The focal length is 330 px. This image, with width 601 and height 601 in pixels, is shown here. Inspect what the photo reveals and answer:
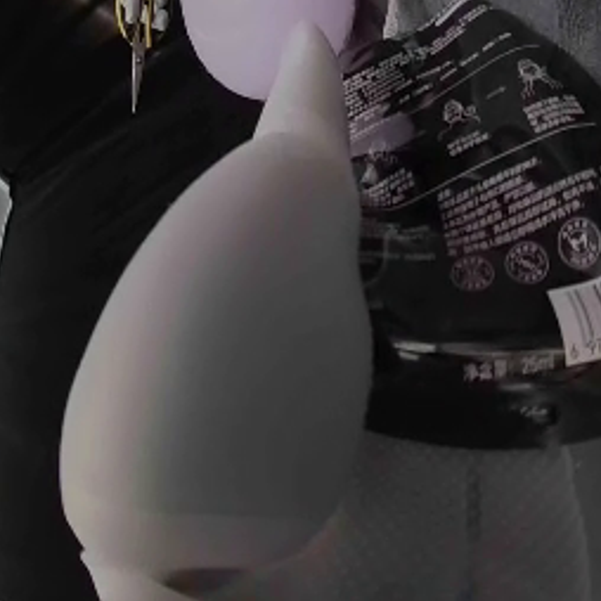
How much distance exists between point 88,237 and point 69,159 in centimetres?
47.1

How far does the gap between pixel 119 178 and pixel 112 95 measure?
1.356ft

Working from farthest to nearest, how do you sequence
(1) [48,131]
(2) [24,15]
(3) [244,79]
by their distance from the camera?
(1) [48,131] > (2) [24,15] > (3) [244,79]

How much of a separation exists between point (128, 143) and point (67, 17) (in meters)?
0.517

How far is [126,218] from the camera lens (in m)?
0.949

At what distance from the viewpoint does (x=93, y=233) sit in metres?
0.985

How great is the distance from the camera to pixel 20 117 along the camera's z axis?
1041mm

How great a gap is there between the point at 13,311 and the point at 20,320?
84mm

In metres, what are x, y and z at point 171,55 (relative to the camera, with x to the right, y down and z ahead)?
(-0.536, -0.772, 1.064)

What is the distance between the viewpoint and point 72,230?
1028 mm

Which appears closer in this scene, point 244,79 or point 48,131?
point 244,79

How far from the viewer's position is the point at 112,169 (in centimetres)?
104.2

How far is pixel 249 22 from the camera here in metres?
0.198

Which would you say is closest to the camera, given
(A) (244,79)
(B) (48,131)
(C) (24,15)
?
(A) (244,79)

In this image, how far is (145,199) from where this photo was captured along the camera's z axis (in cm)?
94.3

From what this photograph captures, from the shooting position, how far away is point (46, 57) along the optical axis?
36.05 inches

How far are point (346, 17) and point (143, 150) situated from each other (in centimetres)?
103.0

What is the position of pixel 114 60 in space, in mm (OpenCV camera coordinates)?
(-815, -781, 1060)

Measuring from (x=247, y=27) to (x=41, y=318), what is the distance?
1.204 meters

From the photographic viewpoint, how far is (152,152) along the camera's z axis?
99.6 cm

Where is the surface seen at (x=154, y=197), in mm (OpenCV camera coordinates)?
(-466, -246, 931)

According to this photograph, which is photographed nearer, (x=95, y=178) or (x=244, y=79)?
(x=244, y=79)
